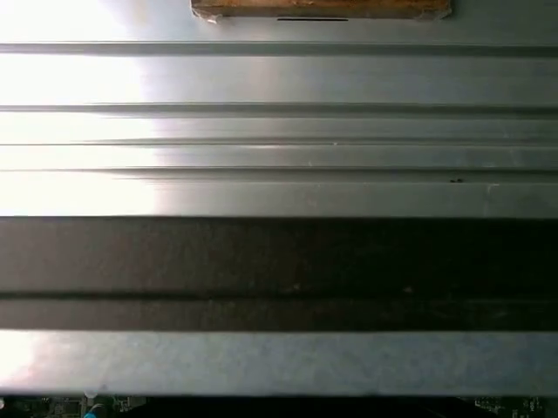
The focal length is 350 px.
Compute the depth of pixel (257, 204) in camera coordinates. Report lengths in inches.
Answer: 8 inches.
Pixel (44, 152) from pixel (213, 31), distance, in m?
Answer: 0.13 metres.
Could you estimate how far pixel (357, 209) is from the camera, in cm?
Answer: 21 centimetres.
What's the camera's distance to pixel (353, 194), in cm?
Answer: 21 centimetres.
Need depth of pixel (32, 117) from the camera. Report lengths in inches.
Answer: 8 inches.
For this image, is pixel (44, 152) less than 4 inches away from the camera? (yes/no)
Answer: No.
